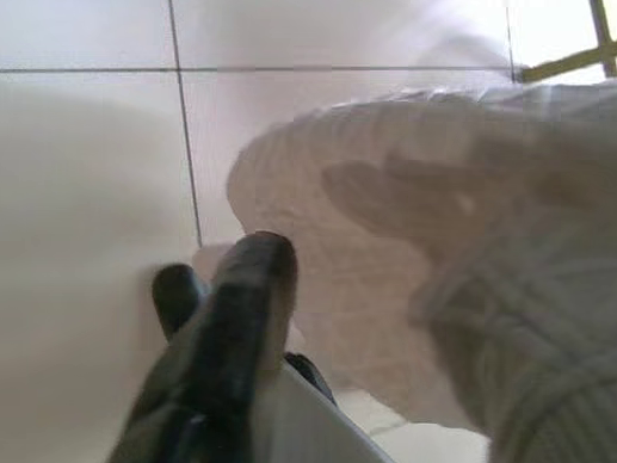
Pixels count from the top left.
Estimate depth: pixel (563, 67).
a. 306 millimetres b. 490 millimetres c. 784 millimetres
c. 784 millimetres
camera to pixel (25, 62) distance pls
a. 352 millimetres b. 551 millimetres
b. 551 millimetres
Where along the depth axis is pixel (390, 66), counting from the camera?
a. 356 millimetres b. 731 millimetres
b. 731 millimetres
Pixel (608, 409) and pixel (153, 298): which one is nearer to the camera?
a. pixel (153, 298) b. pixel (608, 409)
b. pixel (608, 409)
